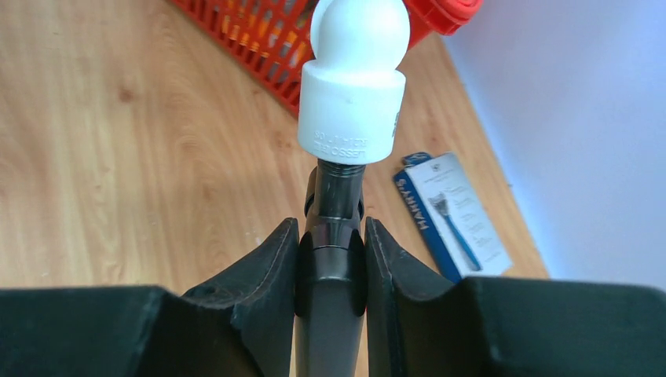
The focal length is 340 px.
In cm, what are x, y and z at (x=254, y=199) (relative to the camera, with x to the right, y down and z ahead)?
(-8.1, 1.3, 36.4)

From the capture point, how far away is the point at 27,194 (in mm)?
269

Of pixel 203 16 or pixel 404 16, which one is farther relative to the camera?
pixel 203 16

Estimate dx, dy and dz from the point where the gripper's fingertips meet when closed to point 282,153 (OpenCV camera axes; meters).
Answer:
(-0.051, -0.057, 0.254)

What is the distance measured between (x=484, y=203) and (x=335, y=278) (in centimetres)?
51.9

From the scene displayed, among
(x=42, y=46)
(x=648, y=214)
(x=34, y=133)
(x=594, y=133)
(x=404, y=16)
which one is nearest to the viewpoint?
(x=404, y=16)

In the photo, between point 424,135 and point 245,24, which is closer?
point 245,24

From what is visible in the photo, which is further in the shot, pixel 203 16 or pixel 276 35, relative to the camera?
pixel 203 16

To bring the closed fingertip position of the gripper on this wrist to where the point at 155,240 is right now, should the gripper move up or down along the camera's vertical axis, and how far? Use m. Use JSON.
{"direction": "down", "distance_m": 0.031}

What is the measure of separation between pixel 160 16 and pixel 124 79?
0.100 meters

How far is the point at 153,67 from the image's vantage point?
0.361 metres

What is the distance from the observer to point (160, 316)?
0.108 feet

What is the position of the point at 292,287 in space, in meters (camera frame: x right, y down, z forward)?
(-0.012, 0.033, 0.111)

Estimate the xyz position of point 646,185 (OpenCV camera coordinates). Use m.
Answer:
(0.460, -0.001, 0.484)

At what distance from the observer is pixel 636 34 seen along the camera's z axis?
1.553ft

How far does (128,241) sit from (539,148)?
63.5 cm

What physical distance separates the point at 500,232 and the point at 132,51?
57.8cm

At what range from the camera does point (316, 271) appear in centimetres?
11.4

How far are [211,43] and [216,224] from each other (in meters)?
0.227

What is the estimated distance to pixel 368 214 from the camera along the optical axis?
434 mm

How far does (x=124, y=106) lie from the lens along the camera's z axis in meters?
0.331

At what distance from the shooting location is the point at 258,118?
0.404 meters

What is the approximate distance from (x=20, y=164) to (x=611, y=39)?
28.98 inches

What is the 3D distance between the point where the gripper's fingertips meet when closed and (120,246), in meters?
0.225

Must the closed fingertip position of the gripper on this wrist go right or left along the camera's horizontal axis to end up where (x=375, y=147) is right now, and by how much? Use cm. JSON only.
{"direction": "right", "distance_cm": 2.2}

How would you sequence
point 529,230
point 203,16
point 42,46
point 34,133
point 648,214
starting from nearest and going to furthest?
point 34,133, point 42,46, point 203,16, point 648,214, point 529,230

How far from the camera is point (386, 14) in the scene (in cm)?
10.3
